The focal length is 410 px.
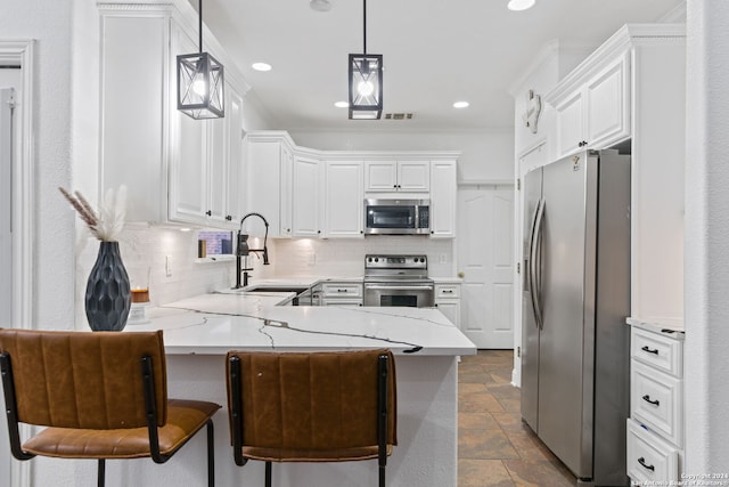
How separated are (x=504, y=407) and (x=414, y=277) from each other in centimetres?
197

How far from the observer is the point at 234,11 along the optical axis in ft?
9.00

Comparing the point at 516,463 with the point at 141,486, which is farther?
the point at 516,463

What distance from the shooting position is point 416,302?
4688mm

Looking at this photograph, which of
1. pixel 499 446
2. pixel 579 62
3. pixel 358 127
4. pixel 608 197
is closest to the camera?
pixel 608 197

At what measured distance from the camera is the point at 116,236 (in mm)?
1667

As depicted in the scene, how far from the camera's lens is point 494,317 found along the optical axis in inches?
210

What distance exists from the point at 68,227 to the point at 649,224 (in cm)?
275

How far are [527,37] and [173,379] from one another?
323 cm

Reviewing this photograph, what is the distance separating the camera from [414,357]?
5.19 ft

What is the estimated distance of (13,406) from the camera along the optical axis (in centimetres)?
117

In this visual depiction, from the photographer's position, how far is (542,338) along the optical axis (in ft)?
8.77

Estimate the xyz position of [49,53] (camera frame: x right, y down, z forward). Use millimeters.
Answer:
(-1314, -794, 1726)

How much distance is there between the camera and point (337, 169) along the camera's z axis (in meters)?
5.07

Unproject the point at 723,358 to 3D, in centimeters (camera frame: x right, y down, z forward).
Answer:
(106, 34, 122)

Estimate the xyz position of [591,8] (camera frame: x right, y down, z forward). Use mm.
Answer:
(1500, -1548, 2729)

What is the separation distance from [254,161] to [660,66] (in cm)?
337

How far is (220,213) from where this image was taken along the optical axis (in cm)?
260

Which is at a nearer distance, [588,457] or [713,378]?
[713,378]

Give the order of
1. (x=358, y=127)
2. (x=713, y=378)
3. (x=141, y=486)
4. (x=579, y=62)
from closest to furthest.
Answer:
(x=713, y=378), (x=141, y=486), (x=579, y=62), (x=358, y=127)

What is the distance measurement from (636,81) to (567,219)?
781 millimetres

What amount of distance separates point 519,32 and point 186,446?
329 centimetres
